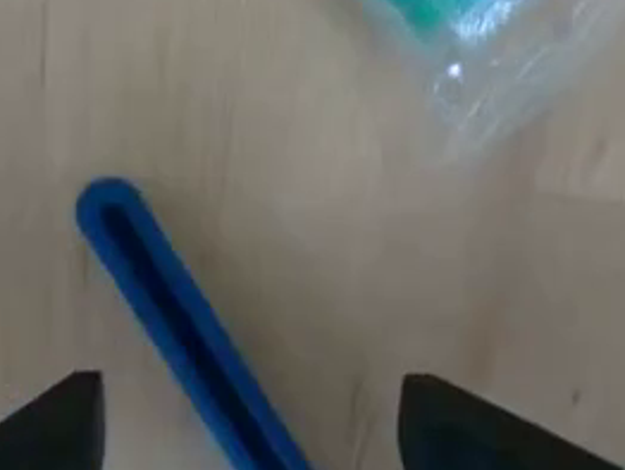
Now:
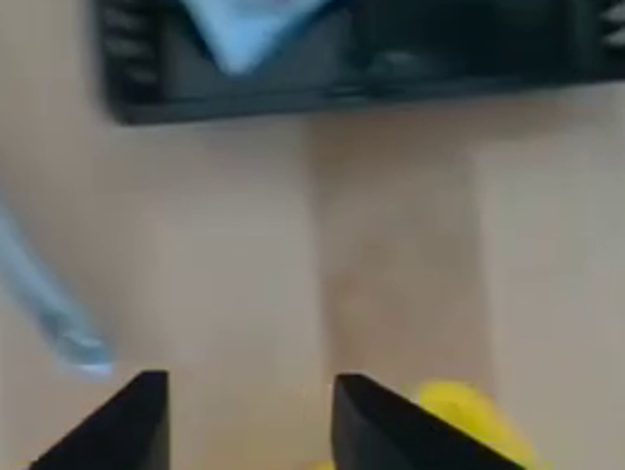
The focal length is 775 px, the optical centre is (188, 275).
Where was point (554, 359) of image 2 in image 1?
out of view
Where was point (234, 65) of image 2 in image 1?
out of view
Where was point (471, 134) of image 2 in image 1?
out of view
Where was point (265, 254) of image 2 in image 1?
out of view
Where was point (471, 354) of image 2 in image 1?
out of view
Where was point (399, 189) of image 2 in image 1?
out of view
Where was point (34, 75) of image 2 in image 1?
out of view
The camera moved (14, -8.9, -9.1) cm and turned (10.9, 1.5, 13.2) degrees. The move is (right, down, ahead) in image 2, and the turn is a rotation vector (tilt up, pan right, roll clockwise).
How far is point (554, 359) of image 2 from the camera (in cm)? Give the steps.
Match in image 1: out of view, so can't triangulate
Estimated depth: about 22.0 cm
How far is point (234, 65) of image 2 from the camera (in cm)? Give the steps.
Match in image 1: out of view, so can't triangulate
Estimated depth: about 21.4 cm
